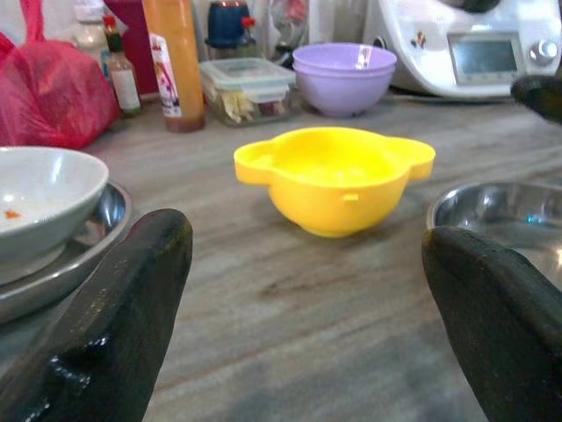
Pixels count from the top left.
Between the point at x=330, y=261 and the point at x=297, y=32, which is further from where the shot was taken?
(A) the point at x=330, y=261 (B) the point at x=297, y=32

B

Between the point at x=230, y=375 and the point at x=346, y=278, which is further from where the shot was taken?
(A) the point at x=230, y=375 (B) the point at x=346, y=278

B

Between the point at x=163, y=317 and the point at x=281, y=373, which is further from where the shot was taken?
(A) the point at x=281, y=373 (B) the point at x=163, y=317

A

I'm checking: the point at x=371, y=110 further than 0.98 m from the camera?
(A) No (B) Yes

A

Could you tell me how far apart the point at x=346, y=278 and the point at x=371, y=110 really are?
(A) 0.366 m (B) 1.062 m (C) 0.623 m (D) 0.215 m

A

